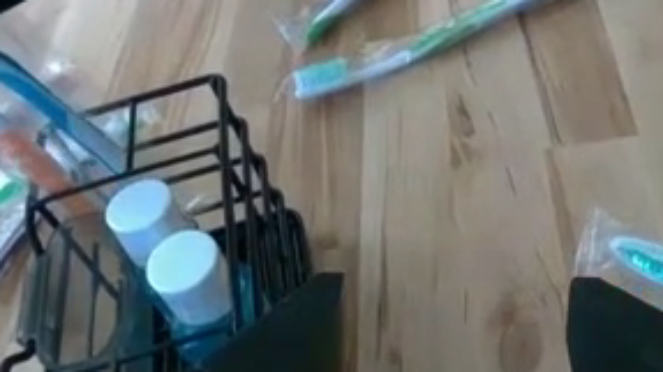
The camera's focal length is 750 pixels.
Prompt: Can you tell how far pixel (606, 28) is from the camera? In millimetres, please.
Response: roughly 389 mm

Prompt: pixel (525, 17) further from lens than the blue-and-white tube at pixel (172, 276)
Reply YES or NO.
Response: YES

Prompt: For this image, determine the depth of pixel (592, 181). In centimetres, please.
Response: roughly 32.9 cm

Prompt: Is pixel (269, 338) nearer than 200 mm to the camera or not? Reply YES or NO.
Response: YES

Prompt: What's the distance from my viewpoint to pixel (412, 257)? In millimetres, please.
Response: roughly 329 mm

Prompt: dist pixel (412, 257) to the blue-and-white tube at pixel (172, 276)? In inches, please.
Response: roughly 5.3 in

